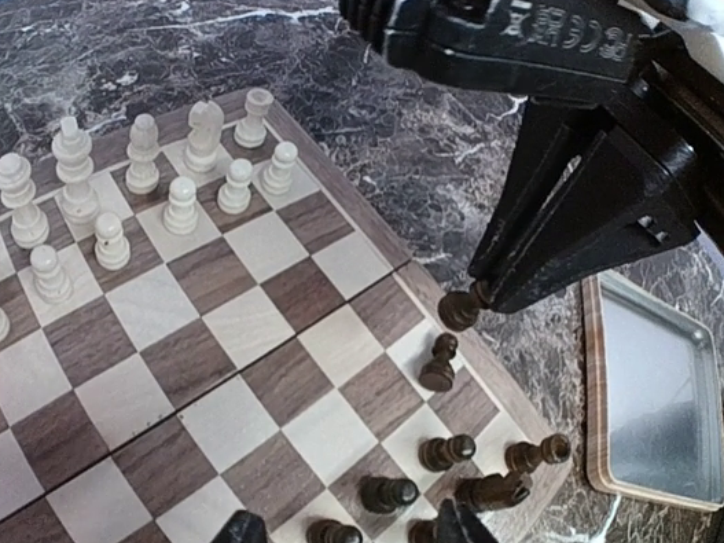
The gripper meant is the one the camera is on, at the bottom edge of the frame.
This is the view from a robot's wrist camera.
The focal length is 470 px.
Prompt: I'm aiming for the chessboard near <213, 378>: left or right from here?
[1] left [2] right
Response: [1] left

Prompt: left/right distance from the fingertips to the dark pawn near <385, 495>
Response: 0.5 in to the right

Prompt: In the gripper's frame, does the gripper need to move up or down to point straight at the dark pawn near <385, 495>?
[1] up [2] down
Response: [2] down

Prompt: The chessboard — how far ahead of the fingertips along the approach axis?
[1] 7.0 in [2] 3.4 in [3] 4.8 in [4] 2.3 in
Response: [2] 3.4 in

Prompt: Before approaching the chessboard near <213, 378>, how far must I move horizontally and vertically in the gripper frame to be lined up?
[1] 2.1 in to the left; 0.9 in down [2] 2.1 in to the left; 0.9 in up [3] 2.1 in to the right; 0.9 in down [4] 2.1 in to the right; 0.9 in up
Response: [1] 2.1 in to the left; 0.9 in down

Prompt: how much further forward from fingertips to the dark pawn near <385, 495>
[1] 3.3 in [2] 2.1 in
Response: [2] 2.1 in

